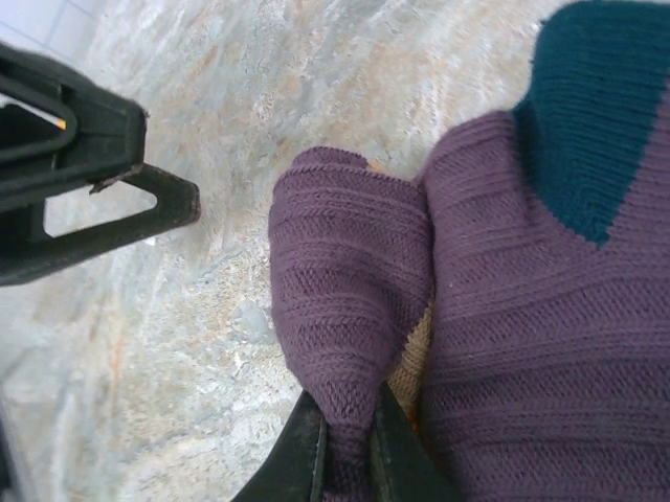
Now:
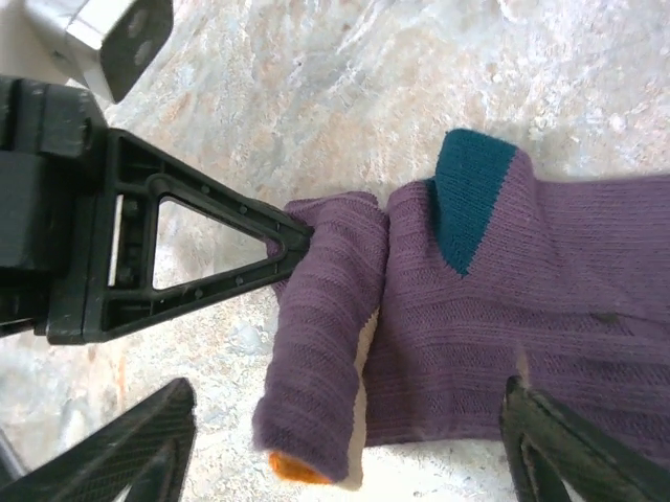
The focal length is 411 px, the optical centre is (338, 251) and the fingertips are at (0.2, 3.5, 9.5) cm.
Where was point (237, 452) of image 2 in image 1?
[227, 466]
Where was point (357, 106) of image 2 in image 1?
[407, 31]
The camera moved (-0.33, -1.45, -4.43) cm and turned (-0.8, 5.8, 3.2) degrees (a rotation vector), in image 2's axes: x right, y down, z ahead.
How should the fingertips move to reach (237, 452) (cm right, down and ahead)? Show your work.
In image 1: (227, 466)
Lens distortion: small
Without the rotation = (227, 466) rotated by (0.8, -5.8, -3.2) degrees = (195, 473)
Disparity in x = 195 - 237 = -42 px
Pixels from centre = 195 - 338 = -143 px
Depth = (focal length · move right - pixels from centre · move ahead) / disparity = (411 · (-0.33) - (-143) · (-4.43)) / (-42) = (-135.63 - 633.49) / (-42) = -769.12 / (-42) = 18.3 cm
Right of the camera = (x - centre x) · depth / focal length = (237 - 338) · 18.3 / 411 = -4.5 cm
Down from the camera = (y - centre y) · depth / focal length = (452 - 251) · 18.3 / 411 = 8.9 cm
From the fingertips = (right, down, depth) - fingertips = (-4.5, 8.9, 18.3) - (0.2, 3.5, 9.5) = (-4.7, 5.4, 8.8) cm
Is that point where the fingertips would close? no
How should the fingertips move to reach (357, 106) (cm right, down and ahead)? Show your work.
In image 1: (407, 31)
Lens distortion: small
Without the rotation = (407, 31) rotated by (0.8, -5.8, -3.2) degrees = (353, 24)
Disparity in y = 24 - 106 = -82 px
Pixels from centre = 24 - 251 = -227 px
Depth = (focal length · move down - pixels from centre · move ahead) / disparity = (411 · (-1.45) - (-227) · (-4.43)) / (-82) = (-595.95 - 1005.61) / (-82) = -1601.56 / (-82) = 19.5 cm
Right of the camera = (x - centre x) · depth / focal length = (357 - 338) · 19.5 / 411 = 0.9 cm
Down from the camera = (y - centre y) · depth / focal length = (106 - 251) · 19.5 / 411 = -6.9 cm
From the fingertips = (right, down, depth) - fingertips = (0.9, -6.9, 19.5) - (0.2, 3.5, 9.5) = (0.7, -10.4, 10.0) cm
Is that point where the fingertips would close? no
